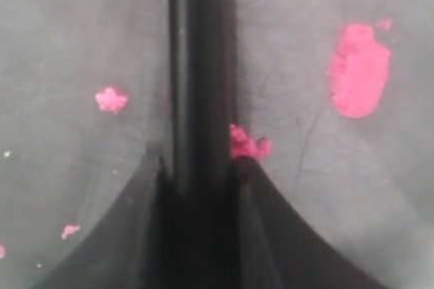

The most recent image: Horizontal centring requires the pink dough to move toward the left.
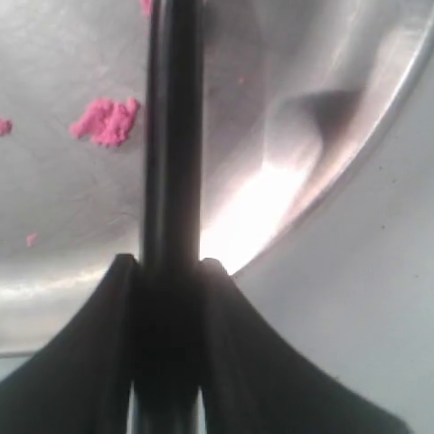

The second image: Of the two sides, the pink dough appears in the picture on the left.
